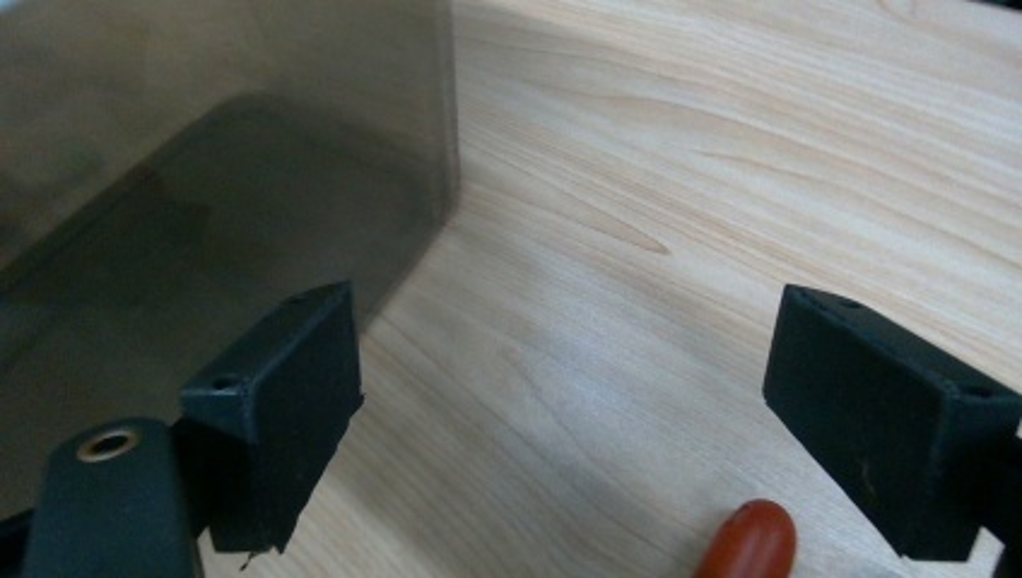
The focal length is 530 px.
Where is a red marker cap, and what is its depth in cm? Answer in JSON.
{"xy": [750, 543], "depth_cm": 11.4}
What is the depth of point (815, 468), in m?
0.134
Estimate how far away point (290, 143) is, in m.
0.207
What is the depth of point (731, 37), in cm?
22.7
